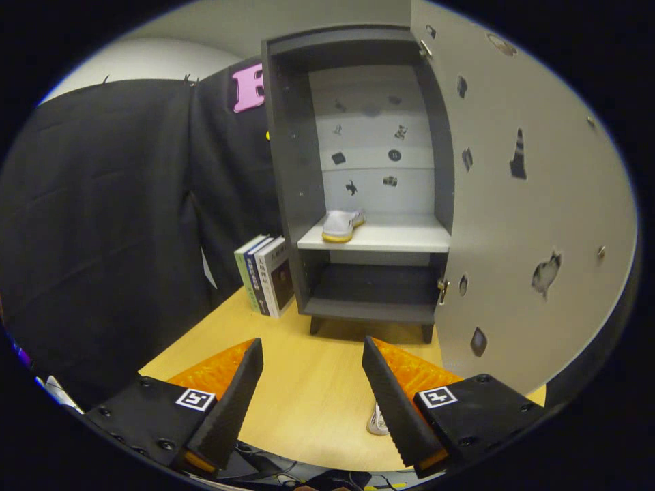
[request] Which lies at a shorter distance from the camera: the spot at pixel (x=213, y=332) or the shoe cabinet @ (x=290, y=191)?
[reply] shoe cabinet @ (x=290, y=191)
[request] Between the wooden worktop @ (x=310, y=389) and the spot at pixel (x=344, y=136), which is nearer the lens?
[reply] wooden worktop @ (x=310, y=389)
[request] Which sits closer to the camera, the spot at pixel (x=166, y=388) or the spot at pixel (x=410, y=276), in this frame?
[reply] spot at pixel (x=166, y=388)
